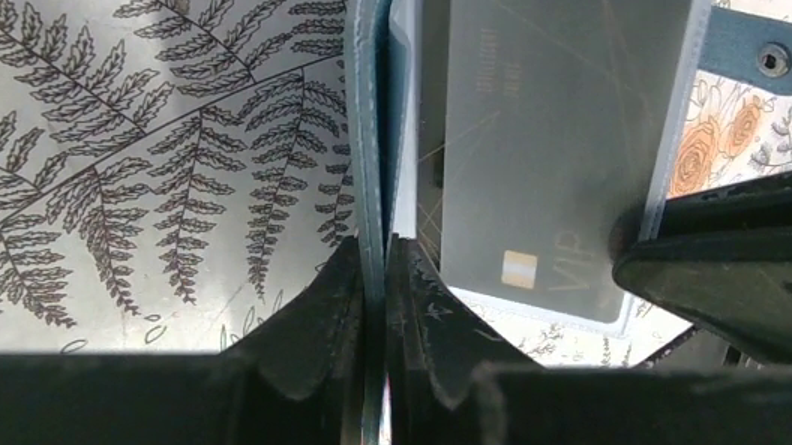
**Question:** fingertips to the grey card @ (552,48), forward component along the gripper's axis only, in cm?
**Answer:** 1.7 centimetres.

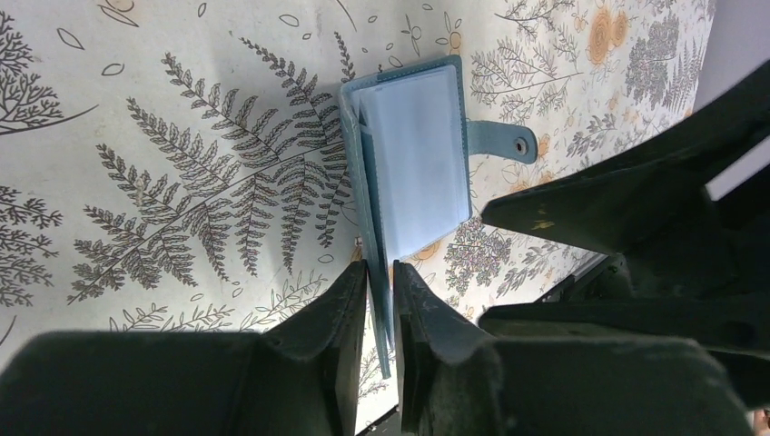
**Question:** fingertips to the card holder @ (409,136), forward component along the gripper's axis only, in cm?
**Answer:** 8.6 centimetres.

